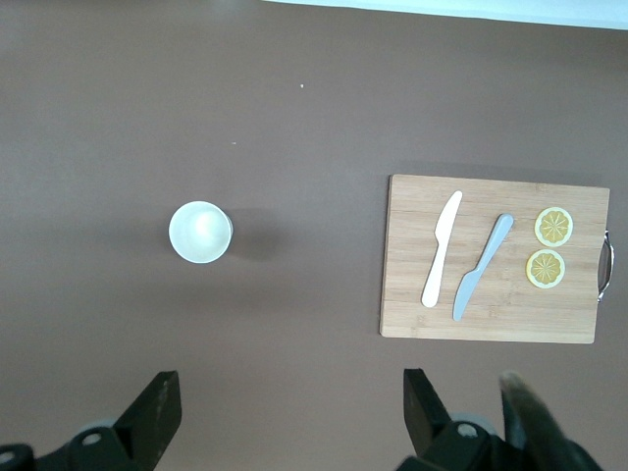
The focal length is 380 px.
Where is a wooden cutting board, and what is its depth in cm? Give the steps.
Pixel: (508, 309)
Endpoints: (385, 255), (598, 268)
Size in the image = √((598 - 385)² + (268 - 255)²) = 213 px
Real size ≈ 32.6 cm
Depth = focal length · real size / size in the image = 380 · 32.6 / 213 = 58.2 cm
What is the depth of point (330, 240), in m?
0.56
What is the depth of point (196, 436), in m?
0.57
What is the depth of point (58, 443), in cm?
55.7
